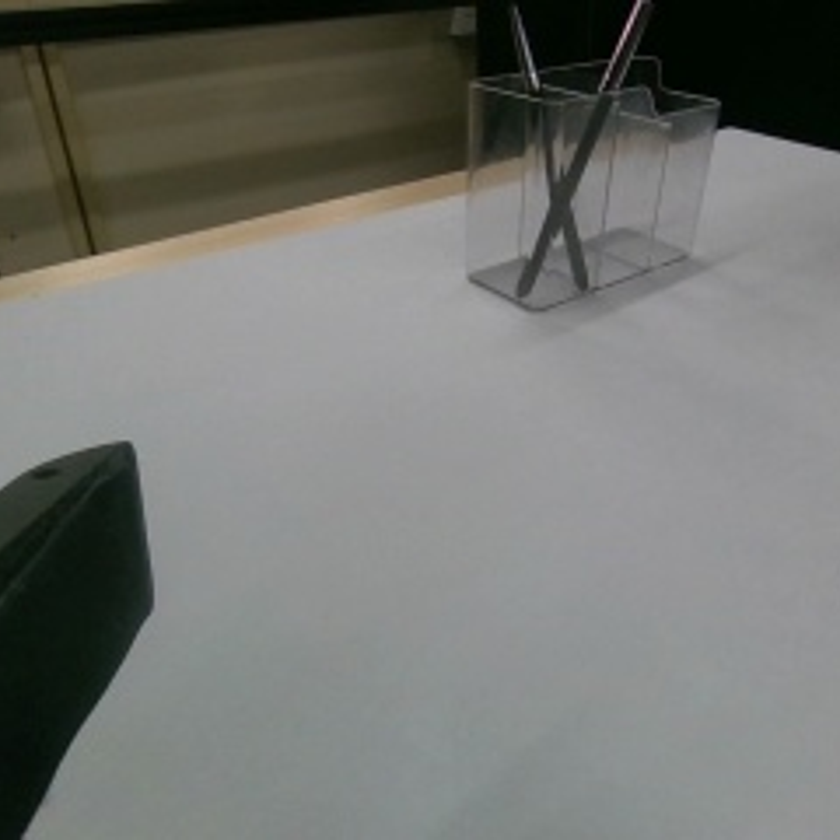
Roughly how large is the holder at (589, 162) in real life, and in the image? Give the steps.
Actual span ≈ 12.1 cm
Opposite edges: (593, 64), (593, 288)
Span in pixels = 288 − 64 = 224 px
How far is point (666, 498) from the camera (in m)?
0.261
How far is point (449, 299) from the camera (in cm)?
39.3
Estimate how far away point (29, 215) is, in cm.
135.0
